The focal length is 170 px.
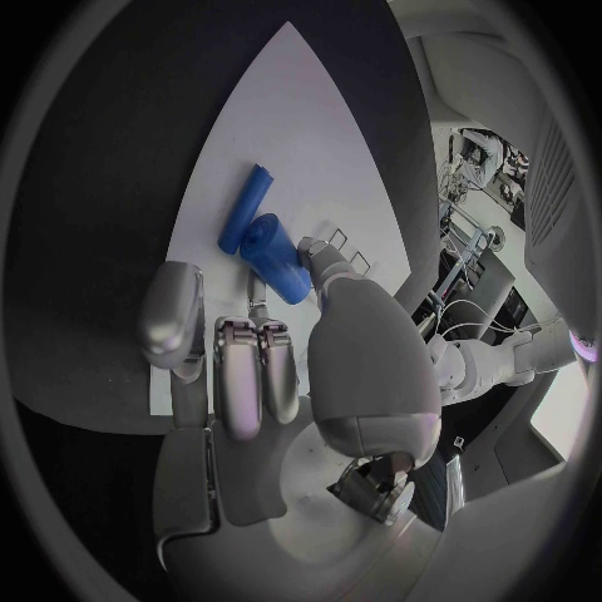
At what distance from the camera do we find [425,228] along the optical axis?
25.9 cm

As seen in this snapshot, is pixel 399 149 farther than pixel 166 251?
Yes

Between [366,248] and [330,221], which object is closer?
[330,221]

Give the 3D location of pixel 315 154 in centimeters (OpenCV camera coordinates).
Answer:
(1.4, -8.8, 10.9)

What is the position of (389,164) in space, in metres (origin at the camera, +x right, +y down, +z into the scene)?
(0.100, -0.118, 0.144)

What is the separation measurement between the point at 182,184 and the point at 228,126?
0.041 meters

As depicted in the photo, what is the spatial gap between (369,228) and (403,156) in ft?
0.275

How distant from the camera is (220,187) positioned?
93 mm

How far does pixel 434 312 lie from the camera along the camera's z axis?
1.139 meters

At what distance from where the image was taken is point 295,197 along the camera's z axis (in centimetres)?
12.3

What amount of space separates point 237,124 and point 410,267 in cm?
37.1

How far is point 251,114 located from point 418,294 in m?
0.579

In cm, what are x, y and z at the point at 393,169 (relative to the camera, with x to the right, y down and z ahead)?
(10.8, -11.7, 15.0)

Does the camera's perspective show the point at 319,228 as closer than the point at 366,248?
Yes

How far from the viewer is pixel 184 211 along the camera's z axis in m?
0.089

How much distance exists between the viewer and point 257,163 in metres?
0.097

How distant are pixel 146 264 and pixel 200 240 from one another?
4.5 centimetres

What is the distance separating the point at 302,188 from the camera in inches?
4.76

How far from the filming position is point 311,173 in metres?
0.117

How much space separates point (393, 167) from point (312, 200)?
0.355ft

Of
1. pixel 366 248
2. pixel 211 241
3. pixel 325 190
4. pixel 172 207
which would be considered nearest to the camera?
pixel 172 207

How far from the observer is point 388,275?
0.881 ft

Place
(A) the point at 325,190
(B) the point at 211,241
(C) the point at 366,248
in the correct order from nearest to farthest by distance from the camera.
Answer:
1. (B) the point at 211,241
2. (A) the point at 325,190
3. (C) the point at 366,248
